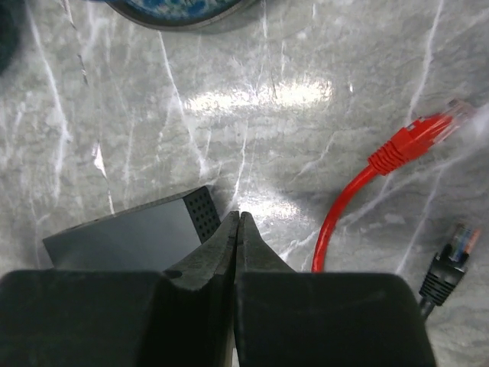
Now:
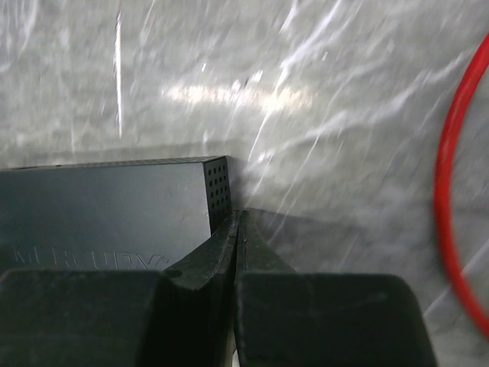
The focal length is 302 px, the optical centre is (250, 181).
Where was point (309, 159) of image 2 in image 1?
hidden
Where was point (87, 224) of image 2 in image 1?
hidden
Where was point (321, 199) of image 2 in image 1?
hidden
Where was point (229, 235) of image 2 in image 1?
on the gripper
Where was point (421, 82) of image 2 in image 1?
[294, 246]
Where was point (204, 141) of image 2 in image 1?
hidden
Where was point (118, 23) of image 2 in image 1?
[109, 195]
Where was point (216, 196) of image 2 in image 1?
moved
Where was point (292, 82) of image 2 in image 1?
hidden
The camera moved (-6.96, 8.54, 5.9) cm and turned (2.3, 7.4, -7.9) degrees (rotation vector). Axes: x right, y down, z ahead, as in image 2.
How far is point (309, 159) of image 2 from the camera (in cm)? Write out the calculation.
Match in image 1: hidden, so can't triangulate
Depth by eye ≈ 13.6 cm
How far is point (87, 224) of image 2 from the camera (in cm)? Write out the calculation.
Match in image 1: hidden, so can't triangulate
Depth by eye ≈ 15.0 cm
